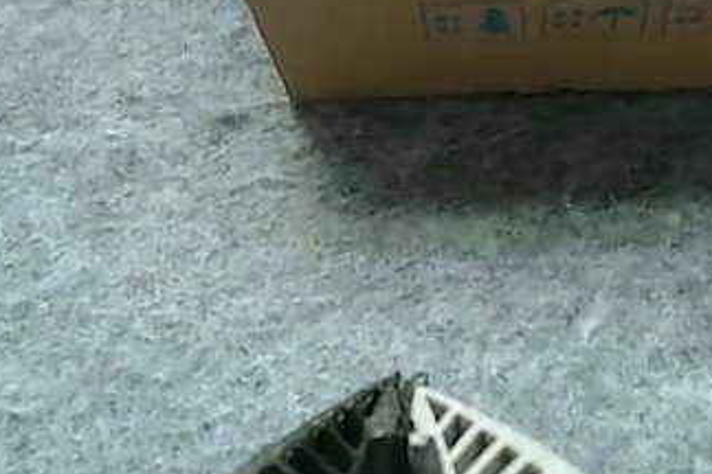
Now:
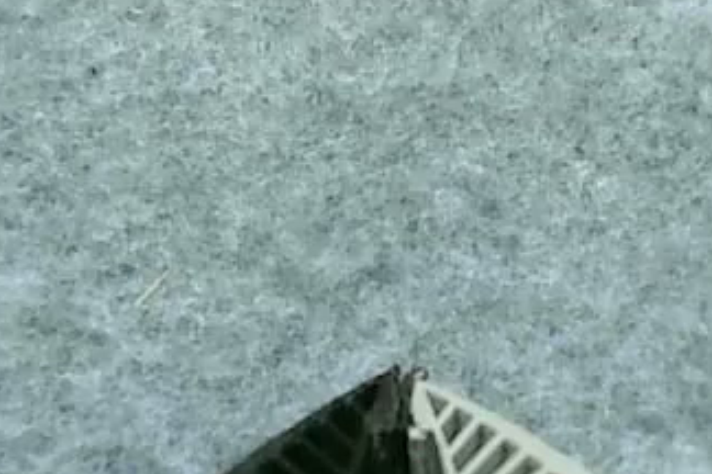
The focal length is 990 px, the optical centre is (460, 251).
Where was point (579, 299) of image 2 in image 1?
out of view
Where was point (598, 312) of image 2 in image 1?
out of view
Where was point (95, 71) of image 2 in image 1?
[207, 426]
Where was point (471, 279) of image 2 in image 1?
out of view
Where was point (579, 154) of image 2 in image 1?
out of view
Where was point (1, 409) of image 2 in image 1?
out of view
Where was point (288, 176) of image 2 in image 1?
out of view
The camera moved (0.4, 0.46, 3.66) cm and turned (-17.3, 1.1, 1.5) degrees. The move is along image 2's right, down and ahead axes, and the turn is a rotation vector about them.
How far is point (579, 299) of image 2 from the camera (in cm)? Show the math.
Match in image 1: out of view, so can't triangulate
Estimated depth ~ 13.8 cm
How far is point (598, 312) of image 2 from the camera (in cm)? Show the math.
Match in image 1: out of view, so can't triangulate
Estimated depth ~ 13.8 cm
